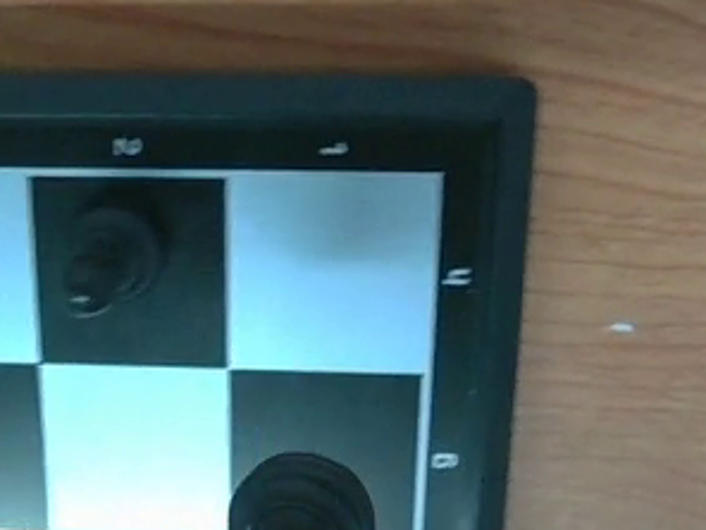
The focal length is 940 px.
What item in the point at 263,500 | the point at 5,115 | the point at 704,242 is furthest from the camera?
the point at 704,242

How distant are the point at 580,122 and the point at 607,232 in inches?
0.78

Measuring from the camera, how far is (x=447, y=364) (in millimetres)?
153

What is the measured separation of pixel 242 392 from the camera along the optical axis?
153mm

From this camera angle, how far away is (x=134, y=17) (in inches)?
6.03

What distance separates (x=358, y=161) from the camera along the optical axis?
0.14 m

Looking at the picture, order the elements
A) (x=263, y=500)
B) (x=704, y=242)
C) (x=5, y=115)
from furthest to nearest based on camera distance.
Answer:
(x=704, y=242)
(x=5, y=115)
(x=263, y=500)

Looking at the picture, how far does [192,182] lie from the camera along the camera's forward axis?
0.473ft

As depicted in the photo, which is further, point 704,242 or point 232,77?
point 704,242

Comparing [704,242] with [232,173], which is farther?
[704,242]

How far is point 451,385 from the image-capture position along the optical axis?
0.506ft

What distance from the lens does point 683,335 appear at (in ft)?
0.56

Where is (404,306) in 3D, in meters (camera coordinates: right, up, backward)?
(0.008, -0.007, -0.151)

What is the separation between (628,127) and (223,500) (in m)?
0.09

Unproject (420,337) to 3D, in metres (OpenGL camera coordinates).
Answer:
(0.011, -0.012, -0.152)

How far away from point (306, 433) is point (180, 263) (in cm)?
3.5

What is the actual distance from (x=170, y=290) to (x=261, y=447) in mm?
31

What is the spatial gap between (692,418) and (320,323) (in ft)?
0.24

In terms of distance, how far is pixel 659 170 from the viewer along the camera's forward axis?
16.3 cm

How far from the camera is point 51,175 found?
0.469 feet

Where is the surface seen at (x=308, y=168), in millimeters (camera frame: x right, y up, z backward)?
(-7, 15, -144)

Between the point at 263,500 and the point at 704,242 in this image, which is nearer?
the point at 263,500

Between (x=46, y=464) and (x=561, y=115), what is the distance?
4.14 inches
